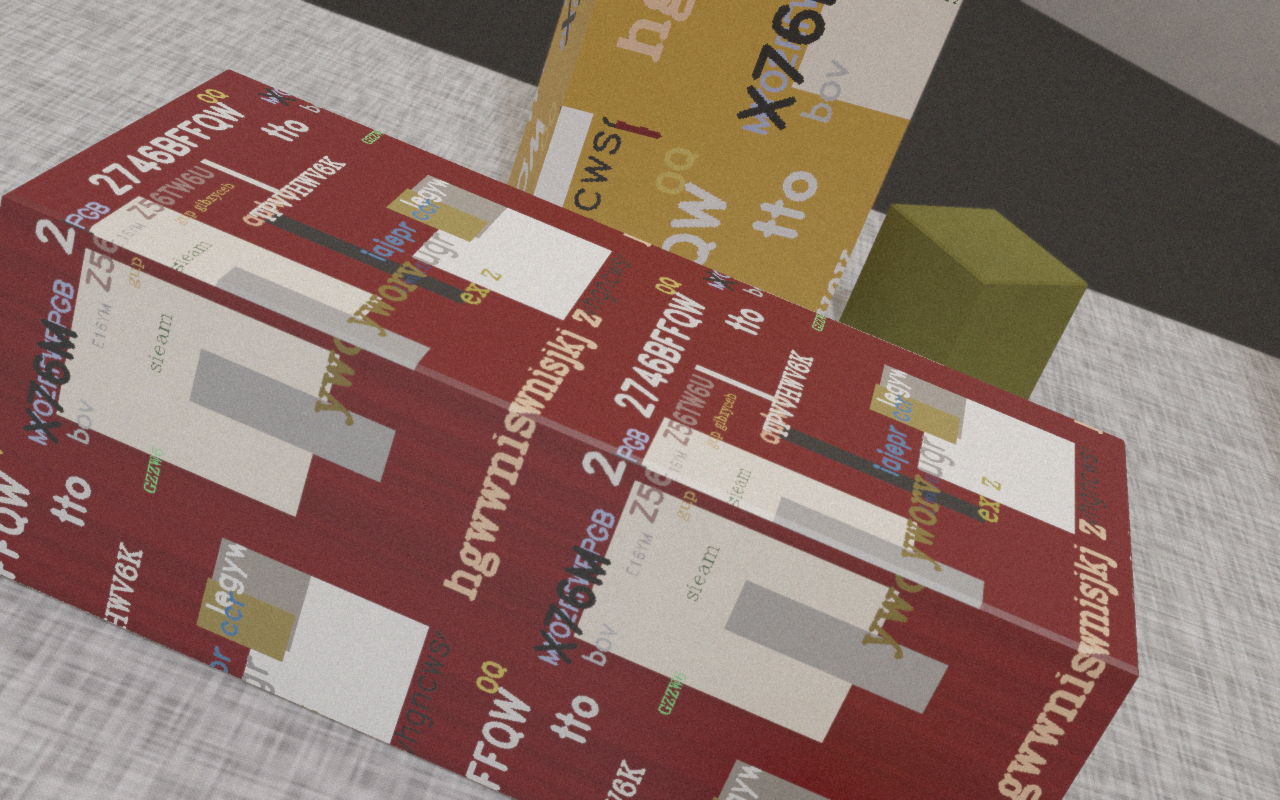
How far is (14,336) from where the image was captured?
265mm

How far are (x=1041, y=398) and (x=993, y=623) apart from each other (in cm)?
25.8

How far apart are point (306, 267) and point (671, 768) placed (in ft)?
0.331

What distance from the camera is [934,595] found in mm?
246

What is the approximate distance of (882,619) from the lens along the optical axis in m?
0.250

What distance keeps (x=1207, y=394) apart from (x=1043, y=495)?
11.13 inches

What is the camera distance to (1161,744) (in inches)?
14.19

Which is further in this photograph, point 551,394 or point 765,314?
point 765,314

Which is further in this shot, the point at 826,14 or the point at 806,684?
the point at 826,14

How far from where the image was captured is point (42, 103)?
17.46 inches

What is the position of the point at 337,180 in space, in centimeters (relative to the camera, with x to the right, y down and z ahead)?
(-5.4, -3.9, 29.4)

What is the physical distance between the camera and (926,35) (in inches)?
16.62

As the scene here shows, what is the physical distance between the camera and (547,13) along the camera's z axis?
2.641 metres

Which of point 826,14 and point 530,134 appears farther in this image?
point 530,134

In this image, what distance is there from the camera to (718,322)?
0.970 ft

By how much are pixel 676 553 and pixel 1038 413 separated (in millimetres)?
90

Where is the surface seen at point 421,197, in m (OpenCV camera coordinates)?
(-0.040, -0.037, 0.299)

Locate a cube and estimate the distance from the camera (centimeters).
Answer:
(965, 294), 44.5 centimeters
